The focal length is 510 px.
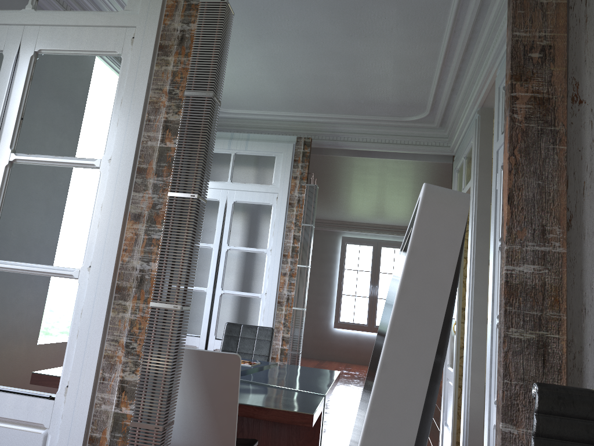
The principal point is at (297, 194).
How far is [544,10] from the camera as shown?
5.74ft

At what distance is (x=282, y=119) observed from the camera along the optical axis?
5343 millimetres

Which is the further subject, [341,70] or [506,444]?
[341,70]

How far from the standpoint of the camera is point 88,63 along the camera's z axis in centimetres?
214

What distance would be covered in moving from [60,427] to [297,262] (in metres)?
3.21

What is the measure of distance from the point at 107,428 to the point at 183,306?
48 cm

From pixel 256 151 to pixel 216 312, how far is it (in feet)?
5.39

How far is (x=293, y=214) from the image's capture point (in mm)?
5039

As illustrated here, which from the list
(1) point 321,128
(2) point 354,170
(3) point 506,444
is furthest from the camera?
(2) point 354,170

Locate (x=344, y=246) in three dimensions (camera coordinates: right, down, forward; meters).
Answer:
(1.06, 1.15, 11.33)

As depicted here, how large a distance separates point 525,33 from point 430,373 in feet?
5.87

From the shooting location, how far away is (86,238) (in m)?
1.97

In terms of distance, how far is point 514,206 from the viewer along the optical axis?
1.62 meters

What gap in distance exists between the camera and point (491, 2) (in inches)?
118

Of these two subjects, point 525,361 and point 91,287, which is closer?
point 525,361

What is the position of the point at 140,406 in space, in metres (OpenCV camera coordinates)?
(-0.53, 0.72, 1.73)

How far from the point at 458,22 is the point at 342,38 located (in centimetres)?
79

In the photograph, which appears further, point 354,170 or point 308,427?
point 354,170

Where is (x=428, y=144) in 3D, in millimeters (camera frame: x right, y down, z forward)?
(1350, -510, 5254)

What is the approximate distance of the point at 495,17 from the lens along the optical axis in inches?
122

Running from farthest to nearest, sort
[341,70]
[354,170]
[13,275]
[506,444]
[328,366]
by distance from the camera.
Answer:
1. [328,366]
2. [354,170]
3. [341,70]
4. [13,275]
5. [506,444]

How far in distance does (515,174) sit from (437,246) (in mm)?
1548

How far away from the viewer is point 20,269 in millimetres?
1962
